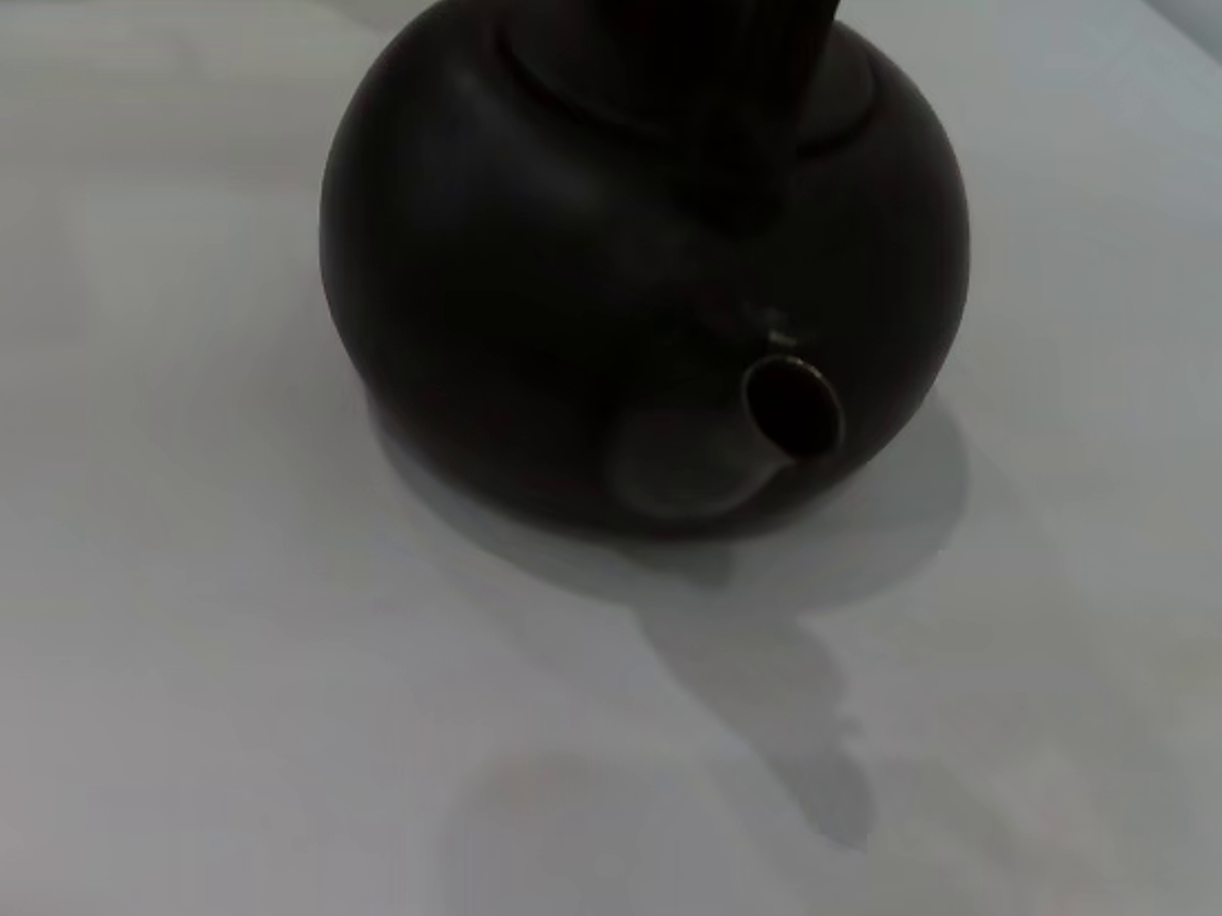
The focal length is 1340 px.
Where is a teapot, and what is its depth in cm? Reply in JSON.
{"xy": [557, 249], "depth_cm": 21.6}
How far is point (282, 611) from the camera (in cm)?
24.7
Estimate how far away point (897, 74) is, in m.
0.250
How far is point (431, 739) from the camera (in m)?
0.232
